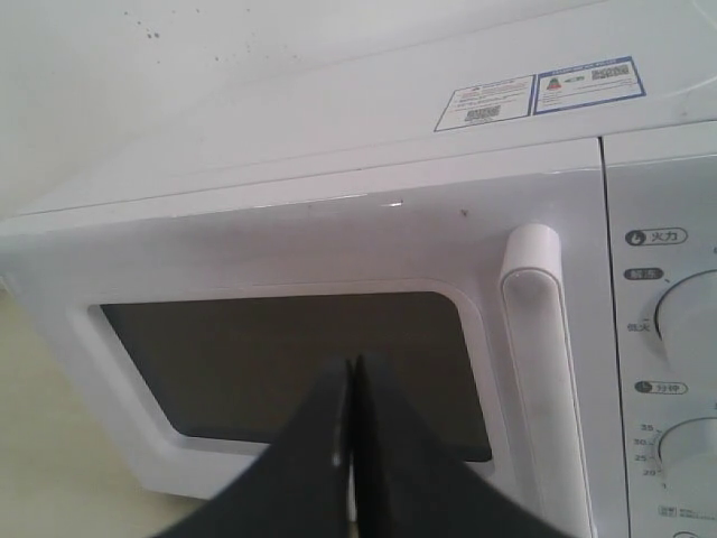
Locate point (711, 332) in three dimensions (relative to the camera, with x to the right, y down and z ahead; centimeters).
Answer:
(13.2, 3.2, 20.7)

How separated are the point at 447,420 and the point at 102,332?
0.22 metres

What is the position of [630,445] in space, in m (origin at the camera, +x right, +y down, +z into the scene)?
(0.127, 0.093, 0.259)

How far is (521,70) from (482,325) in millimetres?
168

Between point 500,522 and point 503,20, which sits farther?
point 503,20

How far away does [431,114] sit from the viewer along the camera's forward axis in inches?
12.00

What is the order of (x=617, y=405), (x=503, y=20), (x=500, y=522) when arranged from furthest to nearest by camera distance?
(x=503, y=20), (x=617, y=405), (x=500, y=522)

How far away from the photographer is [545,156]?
0.22 metres

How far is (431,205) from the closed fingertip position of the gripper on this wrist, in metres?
0.12

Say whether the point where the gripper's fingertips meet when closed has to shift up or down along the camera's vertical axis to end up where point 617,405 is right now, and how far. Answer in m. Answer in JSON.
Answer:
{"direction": "down", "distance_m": 0.040}

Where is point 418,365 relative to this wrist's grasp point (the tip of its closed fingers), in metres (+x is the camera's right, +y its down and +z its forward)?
(0.032, 0.030, 0.165)

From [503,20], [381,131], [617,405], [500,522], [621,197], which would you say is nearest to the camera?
[500,522]

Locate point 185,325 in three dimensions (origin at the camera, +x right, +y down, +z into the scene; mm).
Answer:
(-101, 47, 327)

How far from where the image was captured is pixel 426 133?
28.0cm

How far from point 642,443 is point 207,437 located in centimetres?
27.6

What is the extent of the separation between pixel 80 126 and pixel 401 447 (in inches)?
30.30

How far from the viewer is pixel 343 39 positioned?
56.1cm

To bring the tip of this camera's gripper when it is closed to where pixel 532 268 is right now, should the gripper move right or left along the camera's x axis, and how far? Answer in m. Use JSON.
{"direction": "right", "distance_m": 0.062}

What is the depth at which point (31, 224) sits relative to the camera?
1.095ft

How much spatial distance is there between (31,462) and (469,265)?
20.57 inches

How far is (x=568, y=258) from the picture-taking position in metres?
0.22

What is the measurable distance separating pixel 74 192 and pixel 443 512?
37.2 cm

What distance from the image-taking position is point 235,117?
45.4cm

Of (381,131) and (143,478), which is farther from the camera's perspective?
(143,478)

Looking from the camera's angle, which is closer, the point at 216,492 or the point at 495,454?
the point at 495,454

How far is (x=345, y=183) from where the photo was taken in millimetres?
254

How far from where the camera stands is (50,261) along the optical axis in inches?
12.65
